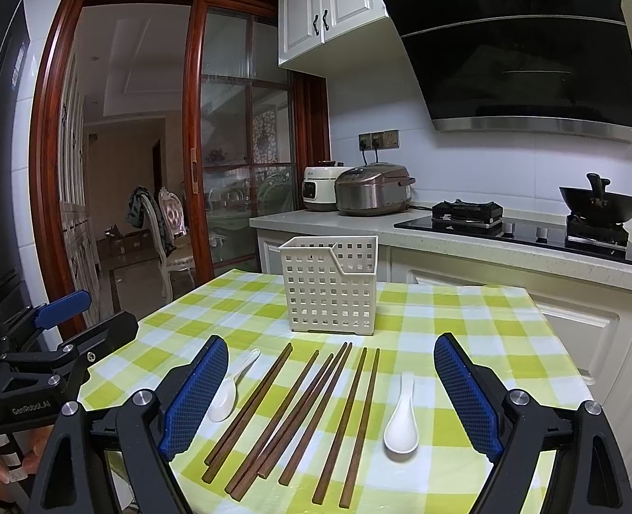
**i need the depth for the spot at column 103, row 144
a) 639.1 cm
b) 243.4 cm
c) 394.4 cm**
c) 394.4 cm

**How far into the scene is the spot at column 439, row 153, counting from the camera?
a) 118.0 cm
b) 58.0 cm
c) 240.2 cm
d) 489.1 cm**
a) 118.0 cm

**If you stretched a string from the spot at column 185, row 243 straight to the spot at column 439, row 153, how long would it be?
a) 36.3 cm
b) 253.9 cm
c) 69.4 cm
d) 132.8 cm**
b) 253.9 cm

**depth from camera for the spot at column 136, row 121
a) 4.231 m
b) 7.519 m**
a) 4.231 m

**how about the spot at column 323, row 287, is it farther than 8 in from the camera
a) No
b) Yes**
b) Yes

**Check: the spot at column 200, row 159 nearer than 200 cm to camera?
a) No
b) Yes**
b) Yes

